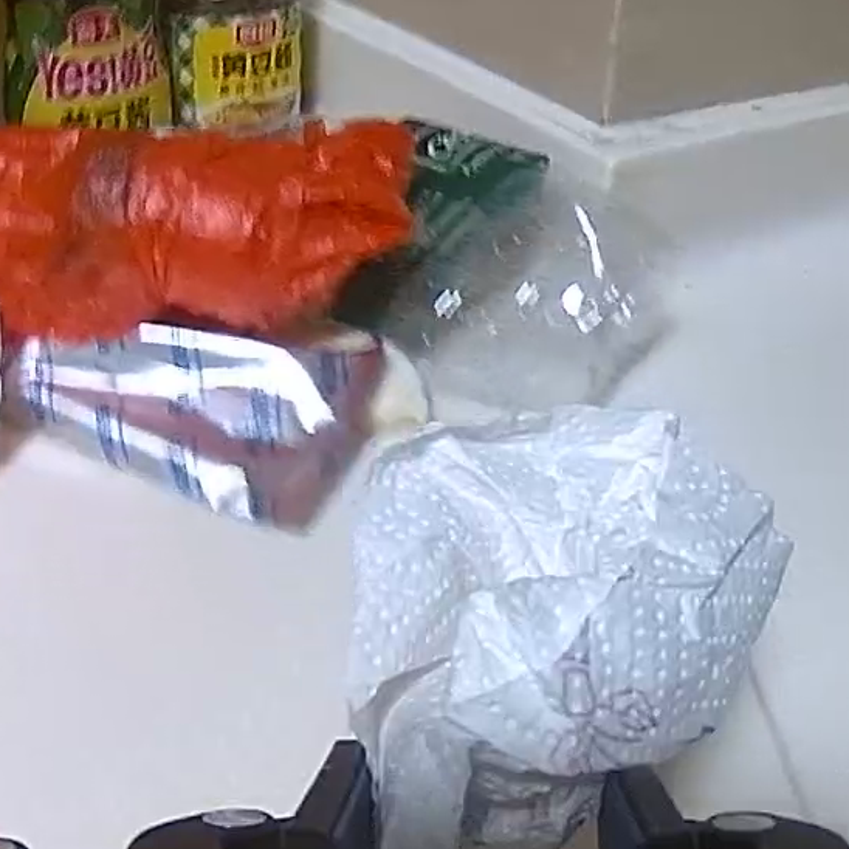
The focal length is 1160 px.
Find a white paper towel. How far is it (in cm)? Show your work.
Position in the image: (564, 589)
Opposite edges: (352, 713), (714, 726)
Size in pixels = √((714 − 352)² + (726 − 713)²) = 362 px
True size ≈ 4.6 cm
Depth = focal length × true size ÷ size in pixels = 1160 × 4.6 ÷ 362 = 14.7 cm
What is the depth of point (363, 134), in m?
0.32
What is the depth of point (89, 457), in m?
0.31
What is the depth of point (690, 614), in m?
0.14
